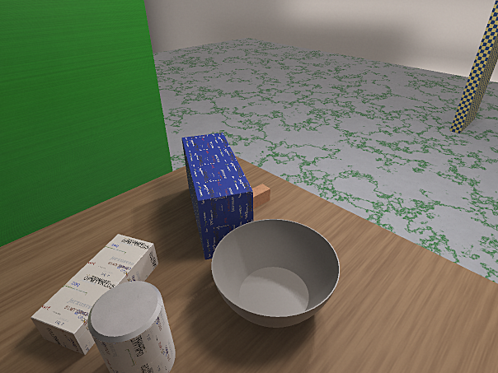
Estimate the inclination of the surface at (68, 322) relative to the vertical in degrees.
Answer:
about 90°
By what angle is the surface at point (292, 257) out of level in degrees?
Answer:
about 57°
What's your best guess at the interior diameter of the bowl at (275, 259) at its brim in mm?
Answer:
about 171 millimetres
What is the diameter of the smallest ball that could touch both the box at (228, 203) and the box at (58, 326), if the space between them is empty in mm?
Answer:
about 75 millimetres
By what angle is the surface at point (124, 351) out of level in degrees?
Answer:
about 90°
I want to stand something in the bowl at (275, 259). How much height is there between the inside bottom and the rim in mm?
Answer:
about 72 millimetres
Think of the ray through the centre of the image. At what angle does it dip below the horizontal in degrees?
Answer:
about 34°
